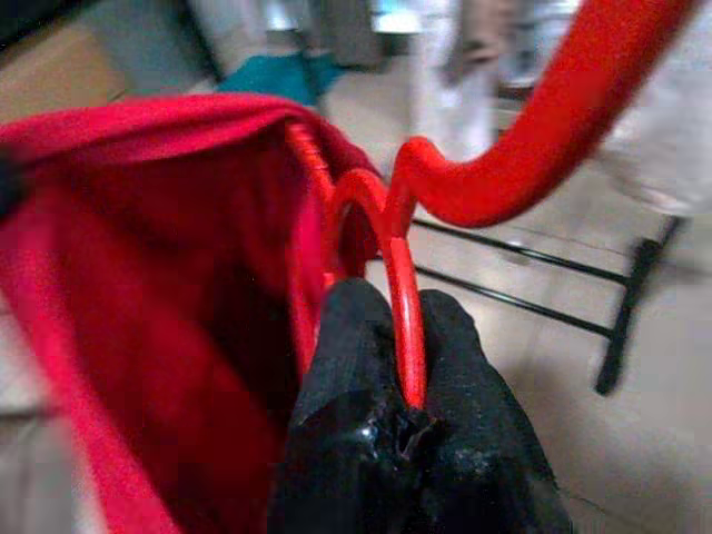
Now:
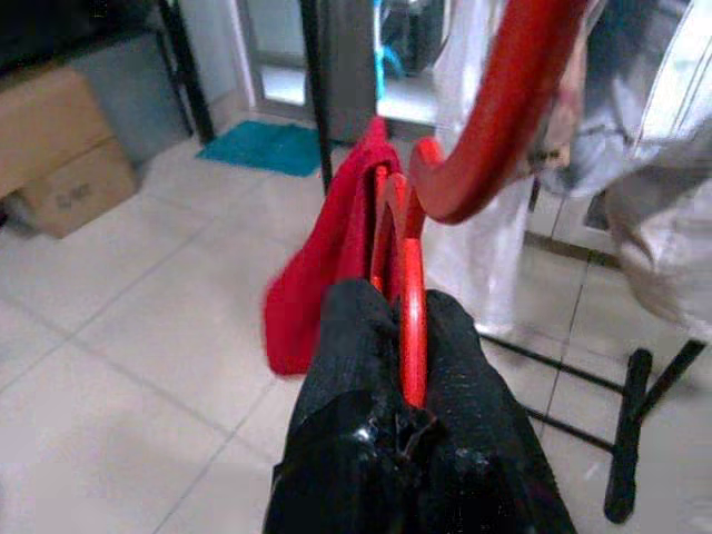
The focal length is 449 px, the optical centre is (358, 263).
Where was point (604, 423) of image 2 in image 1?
[604, 311]
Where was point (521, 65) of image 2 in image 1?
on the gripper
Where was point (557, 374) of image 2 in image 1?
[560, 271]
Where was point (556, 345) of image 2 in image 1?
[560, 243]
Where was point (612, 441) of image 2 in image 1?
[610, 326]
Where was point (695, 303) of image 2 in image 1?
[657, 179]
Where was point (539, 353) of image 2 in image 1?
[542, 252]
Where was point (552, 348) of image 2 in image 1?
[555, 247]
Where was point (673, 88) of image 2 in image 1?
out of view
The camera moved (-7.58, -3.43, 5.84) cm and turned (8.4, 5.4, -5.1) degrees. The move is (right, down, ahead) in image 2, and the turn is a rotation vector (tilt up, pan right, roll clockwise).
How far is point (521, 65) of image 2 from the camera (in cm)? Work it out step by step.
In image 1: it moves with the camera, so can't triangulate
Depth by eye ≈ 4.8 cm
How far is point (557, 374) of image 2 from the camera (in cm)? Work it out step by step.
In image 1: (560, 271)
Lens distortion: small
Corrected for the turn = (560, 271) rotated by (-8.4, -5.4, 5.1) degrees = (509, 352)
Parallax in x = 509 - 557 = -48 px
Pixels from centre = 509 - 358 = 151 px
Depth = (focal length × move right - pixels from centre × move ahead) / parallax = (449 × (-7.58) - 151 × 5.84) / (-48) = (-3403.42 - 881.84) / (-48) = -4285.26 / (-48) = 89.3 cm
